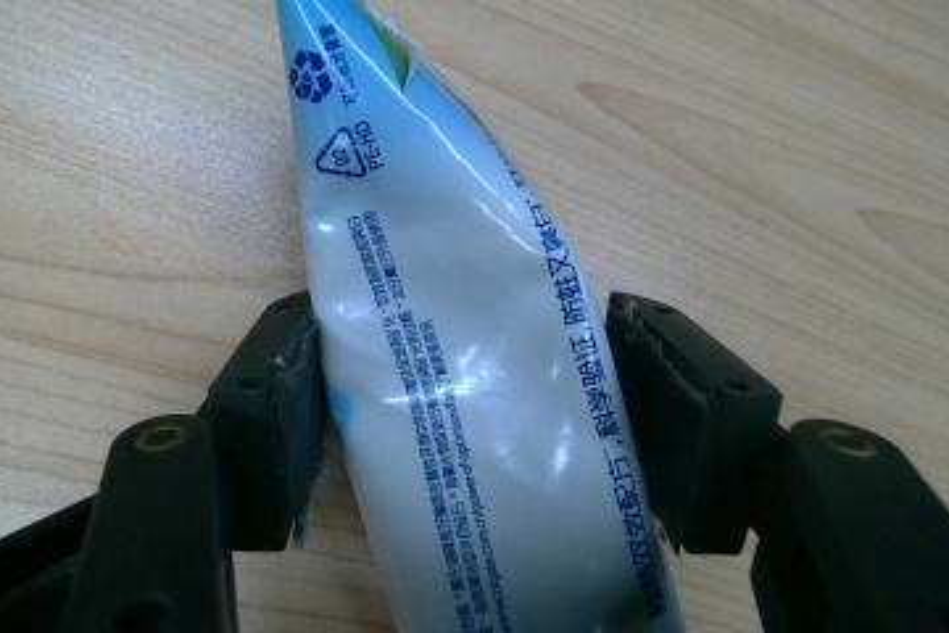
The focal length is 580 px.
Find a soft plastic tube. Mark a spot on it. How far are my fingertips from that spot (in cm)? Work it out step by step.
Where the fingertips would meet: at (466, 349), depth ≈ 11.2 cm
Soft plastic tube: at (457, 383), depth ≈ 6.8 cm
Forward = object depth − fingertip depth = 6.8 − 11.2 = -4.4 cm
Right of the fingertips ≈ -0.4 cm
Down from the fingertips ≈ 0.2 cm
Straight-line distance = √(forward² + right² + down²) = √((-4.4)² + (-0.4)² + 0.2²) = 4.4 cm
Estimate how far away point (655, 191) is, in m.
0.128
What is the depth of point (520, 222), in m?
0.067
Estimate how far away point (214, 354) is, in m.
0.106
